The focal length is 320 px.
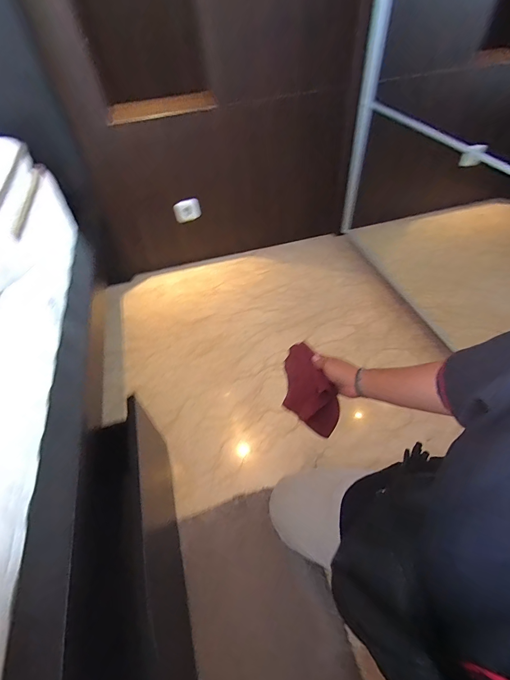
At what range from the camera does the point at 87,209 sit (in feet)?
4.073

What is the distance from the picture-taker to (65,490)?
616 mm

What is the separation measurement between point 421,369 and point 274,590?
0.602 m

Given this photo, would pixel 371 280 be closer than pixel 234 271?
Yes

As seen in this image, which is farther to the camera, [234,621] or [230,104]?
[230,104]

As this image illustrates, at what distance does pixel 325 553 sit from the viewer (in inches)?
23.85

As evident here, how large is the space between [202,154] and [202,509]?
1.363 m

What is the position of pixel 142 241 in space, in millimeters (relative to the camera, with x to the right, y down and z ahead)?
(-487, -428, 1396)

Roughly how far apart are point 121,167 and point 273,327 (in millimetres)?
817

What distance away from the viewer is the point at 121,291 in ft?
4.644

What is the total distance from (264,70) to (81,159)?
722 mm

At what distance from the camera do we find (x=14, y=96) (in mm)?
968

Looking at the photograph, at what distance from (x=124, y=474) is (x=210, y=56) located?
4.581ft

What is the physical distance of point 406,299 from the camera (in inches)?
48.77

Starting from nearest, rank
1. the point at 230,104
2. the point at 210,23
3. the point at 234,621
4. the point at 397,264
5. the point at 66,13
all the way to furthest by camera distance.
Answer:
the point at 234,621 < the point at 66,13 < the point at 210,23 < the point at 230,104 < the point at 397,264

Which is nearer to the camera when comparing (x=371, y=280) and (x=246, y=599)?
(x=246, y=599)

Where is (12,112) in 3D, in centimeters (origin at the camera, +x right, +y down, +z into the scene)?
(-75.0, -70.4, 99.9)

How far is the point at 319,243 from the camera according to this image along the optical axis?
1.502m

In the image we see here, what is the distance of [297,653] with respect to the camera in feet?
2.163

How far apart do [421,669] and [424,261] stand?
4.607 ft

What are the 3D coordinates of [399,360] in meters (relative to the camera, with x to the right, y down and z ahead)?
(0.492, 0.070, 1.095)

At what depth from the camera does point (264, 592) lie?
2.382 feet

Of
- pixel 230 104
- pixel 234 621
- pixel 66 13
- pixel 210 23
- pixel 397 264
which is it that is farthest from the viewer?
pixel 397 264
